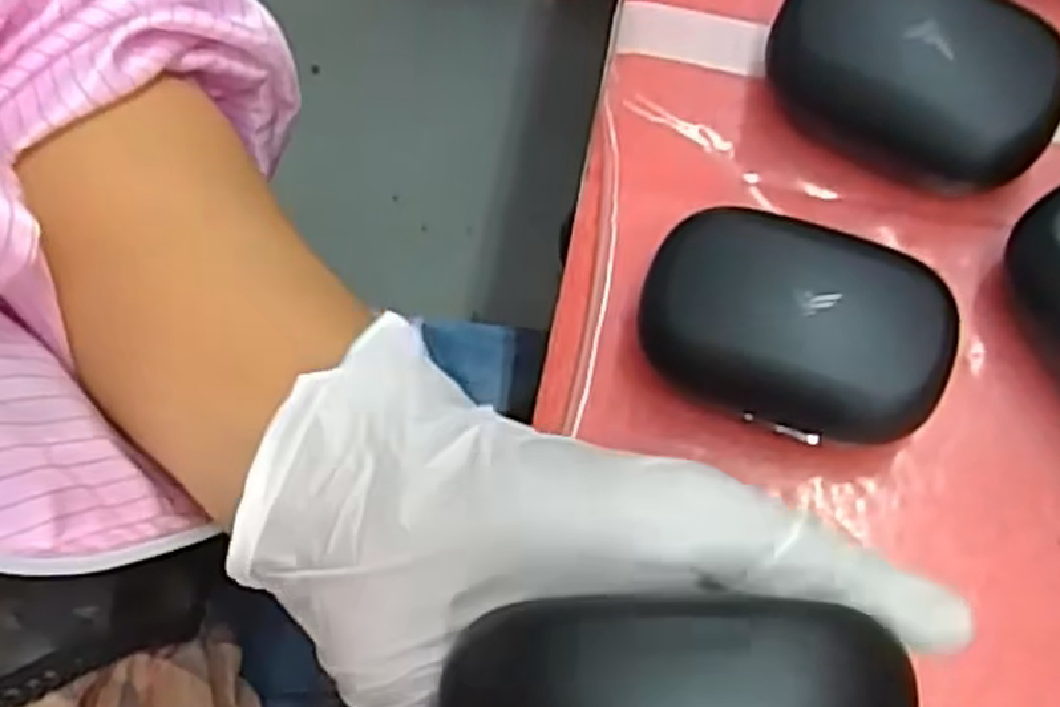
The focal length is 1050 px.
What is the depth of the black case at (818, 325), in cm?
29.7
